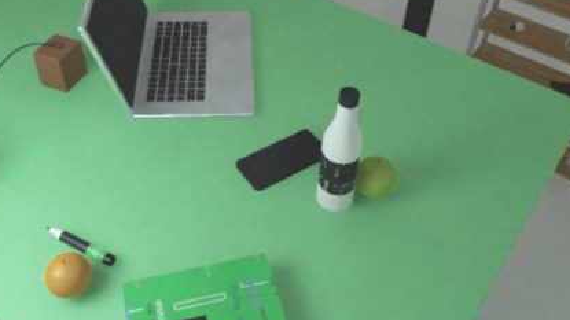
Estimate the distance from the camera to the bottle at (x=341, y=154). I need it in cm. 93.5
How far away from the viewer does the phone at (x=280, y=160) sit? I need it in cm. 109.5
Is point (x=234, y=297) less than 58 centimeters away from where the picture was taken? nope
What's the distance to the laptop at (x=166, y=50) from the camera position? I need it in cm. 128.4
